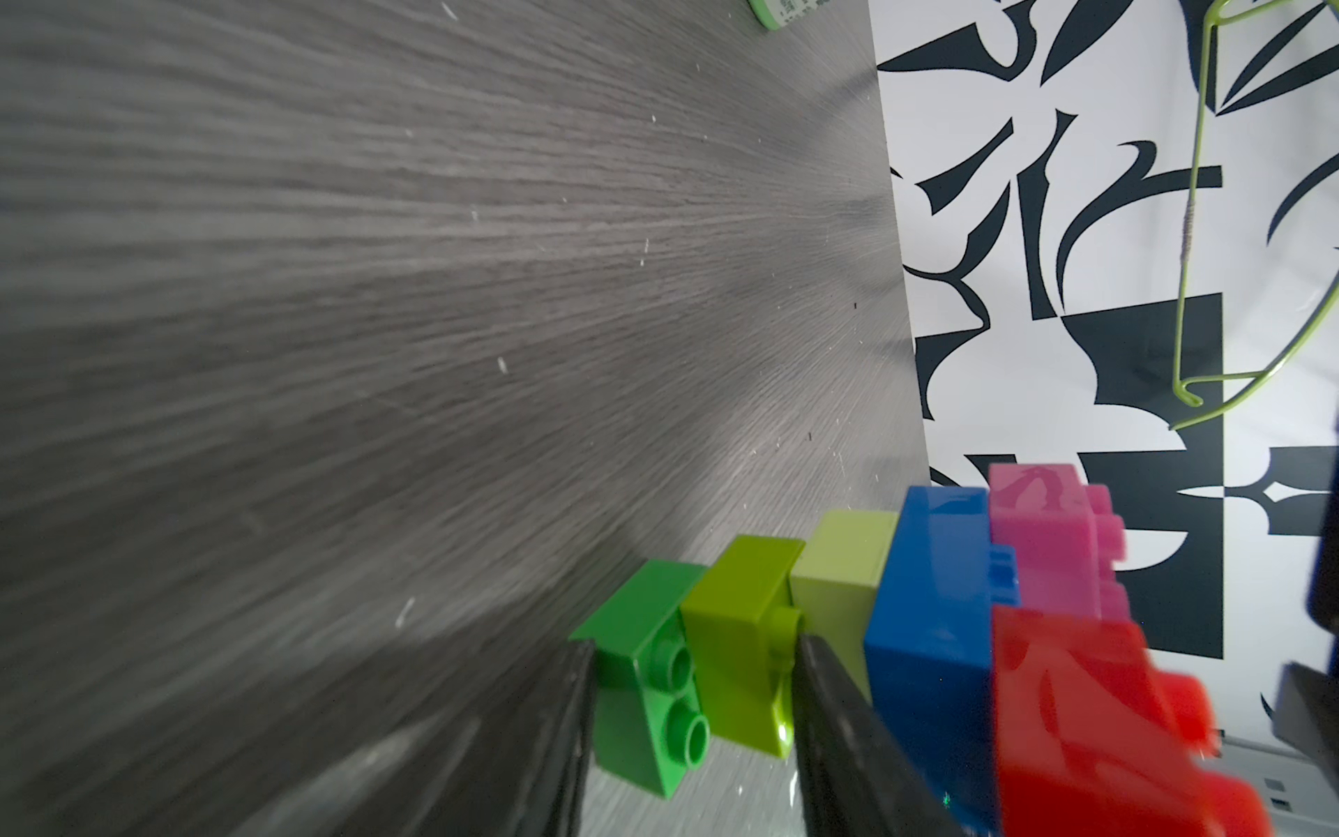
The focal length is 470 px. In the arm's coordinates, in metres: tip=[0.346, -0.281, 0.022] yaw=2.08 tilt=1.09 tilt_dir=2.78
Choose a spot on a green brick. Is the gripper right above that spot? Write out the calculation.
Green brick: pixel (645, 673)
Going straight down, the gripper lands at: (678, 668)
Error right in the image ≈ -0.019 m
Error up in the image ≈ 0.006 m
Image right, in the arm's axes = (cos(yaw), sin(yaw)) = (cos(2.08), sin(2.08)) = (-0.487, 0.873)
Image up, in the arm's axes = (-sin(yaw), cos(yaw)) = (-0.873, -0.487)
Move = error right * image right + error up * image up = -0.019 * (-0.487, 0.873) + 0.006 * (-0.873, -0.487) = (0.004, -0.020) m
Goal = tip + move = (0.346, -0.281) + (0.004, -0.020) = (0.350, -0.301) m
Distance to move = sqrt(0.004^2 + (-0.020)^2) = 0.02040 m
Lined up (within 0.02 m)? 0.02040 >= 0.02, so no
